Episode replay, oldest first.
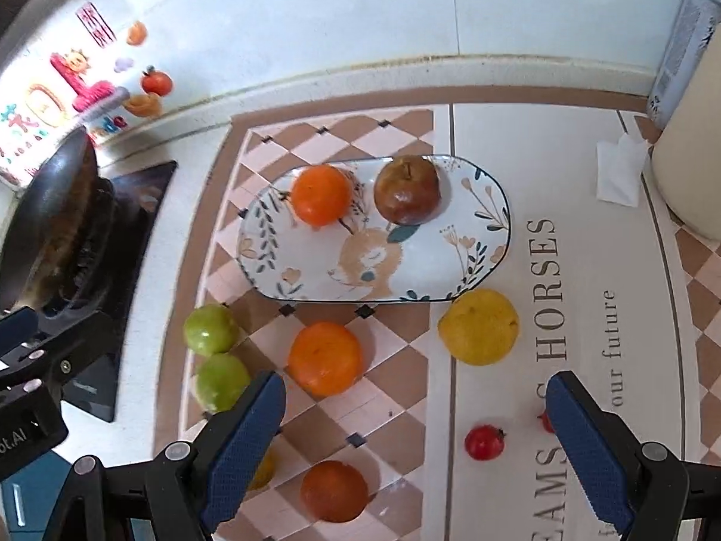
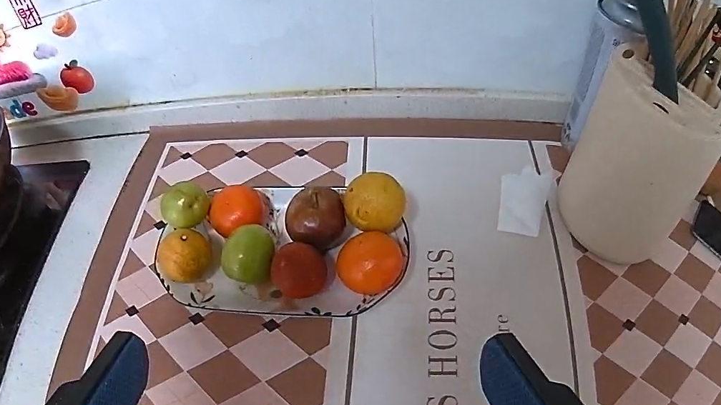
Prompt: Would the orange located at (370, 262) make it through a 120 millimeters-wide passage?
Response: Yes.

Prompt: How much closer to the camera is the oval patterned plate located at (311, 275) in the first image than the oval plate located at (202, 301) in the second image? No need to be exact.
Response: 84 millimeters.

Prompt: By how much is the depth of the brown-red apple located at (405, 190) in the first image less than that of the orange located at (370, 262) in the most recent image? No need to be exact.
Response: 85 millimeters.

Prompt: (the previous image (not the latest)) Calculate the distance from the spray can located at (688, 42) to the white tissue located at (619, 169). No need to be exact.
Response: ~183 millimeters.

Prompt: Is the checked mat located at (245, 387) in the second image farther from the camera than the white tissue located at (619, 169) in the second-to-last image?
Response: Yes.

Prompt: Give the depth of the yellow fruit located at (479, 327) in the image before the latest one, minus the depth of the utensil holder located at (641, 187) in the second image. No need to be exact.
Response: -65 millimeters.

